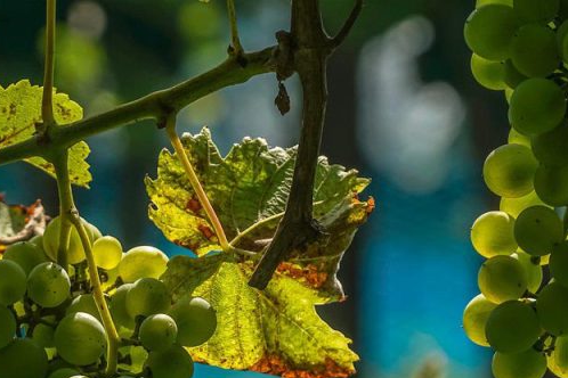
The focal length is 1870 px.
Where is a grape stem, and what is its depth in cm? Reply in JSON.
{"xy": [88, 252], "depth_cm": 65.7}
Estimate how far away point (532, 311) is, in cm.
64.2
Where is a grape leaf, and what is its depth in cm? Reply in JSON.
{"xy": [257, 205], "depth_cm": 71.5}
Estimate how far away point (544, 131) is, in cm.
60.8
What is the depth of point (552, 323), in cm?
63.4
